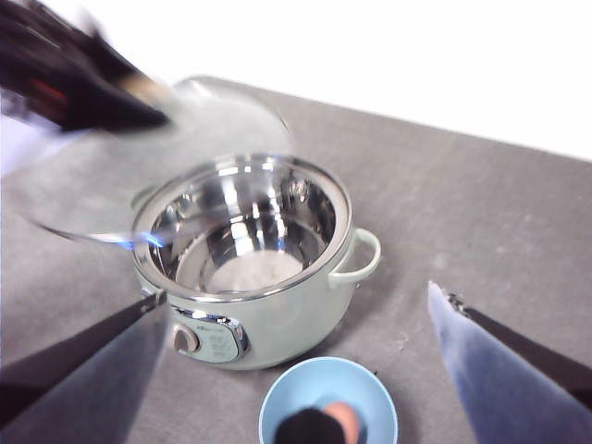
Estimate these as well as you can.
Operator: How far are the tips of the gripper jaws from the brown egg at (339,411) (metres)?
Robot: 0.30
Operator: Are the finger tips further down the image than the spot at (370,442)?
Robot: no
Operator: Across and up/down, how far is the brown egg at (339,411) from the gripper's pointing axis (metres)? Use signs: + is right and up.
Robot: (0.03, -0.23)
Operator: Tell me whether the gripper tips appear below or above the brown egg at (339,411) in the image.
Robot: above
